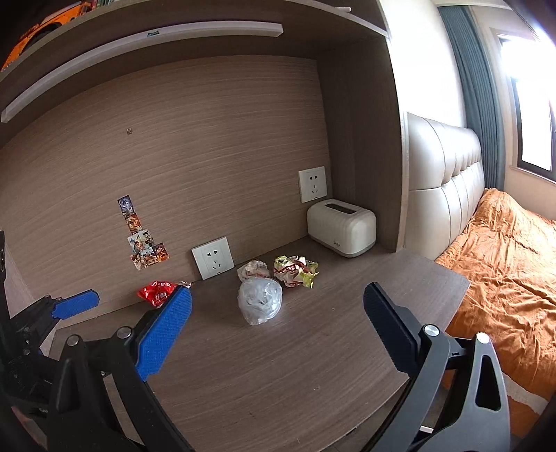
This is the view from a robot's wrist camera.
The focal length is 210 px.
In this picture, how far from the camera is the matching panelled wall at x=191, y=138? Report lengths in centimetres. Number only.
37.9

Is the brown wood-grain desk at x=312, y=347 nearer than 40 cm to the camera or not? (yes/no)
Yes

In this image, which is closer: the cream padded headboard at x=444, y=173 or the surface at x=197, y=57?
surface at x=197, y=57

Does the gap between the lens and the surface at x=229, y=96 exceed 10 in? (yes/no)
Yes

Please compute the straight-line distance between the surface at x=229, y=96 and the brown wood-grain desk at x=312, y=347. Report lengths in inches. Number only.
19.6

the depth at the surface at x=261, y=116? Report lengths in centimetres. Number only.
43.4

